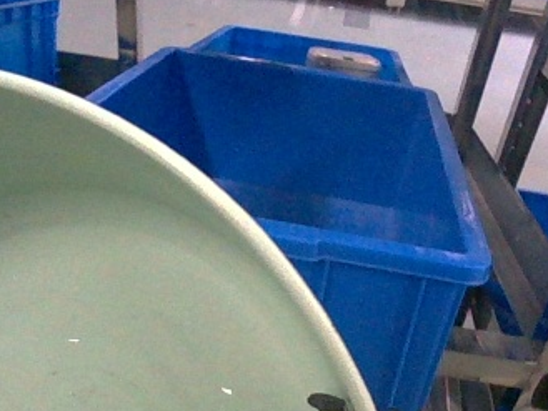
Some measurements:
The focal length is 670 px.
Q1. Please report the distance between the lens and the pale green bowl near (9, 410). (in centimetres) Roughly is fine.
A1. 12

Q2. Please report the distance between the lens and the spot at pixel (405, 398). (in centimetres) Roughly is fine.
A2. 50

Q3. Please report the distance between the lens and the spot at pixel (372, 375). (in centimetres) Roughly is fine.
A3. 49

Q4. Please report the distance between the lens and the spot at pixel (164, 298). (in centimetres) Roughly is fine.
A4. 11

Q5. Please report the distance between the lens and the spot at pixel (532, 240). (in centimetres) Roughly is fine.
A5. 84

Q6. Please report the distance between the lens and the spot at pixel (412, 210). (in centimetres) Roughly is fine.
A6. 75

